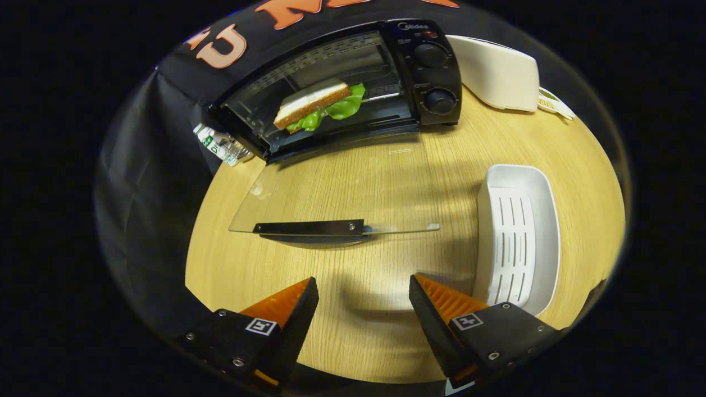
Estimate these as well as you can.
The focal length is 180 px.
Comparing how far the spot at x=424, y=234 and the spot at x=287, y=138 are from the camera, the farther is the spot at x=287, y=138.
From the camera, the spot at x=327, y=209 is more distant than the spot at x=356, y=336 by 8.7 cm.
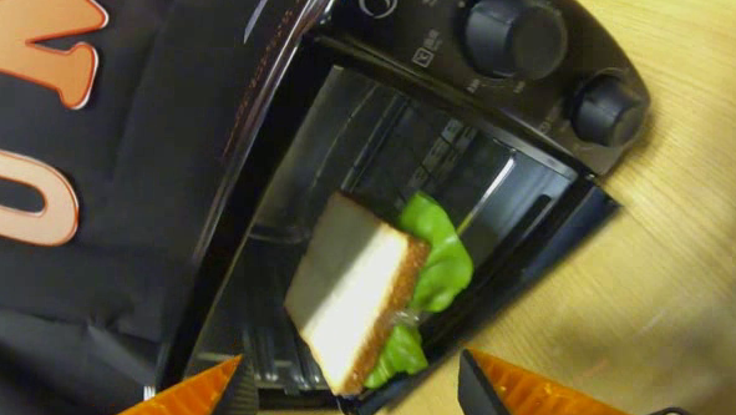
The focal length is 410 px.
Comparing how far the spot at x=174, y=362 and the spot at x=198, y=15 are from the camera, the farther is the spot at x=198, y=15.
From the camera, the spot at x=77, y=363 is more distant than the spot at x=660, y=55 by 55.1 cm.
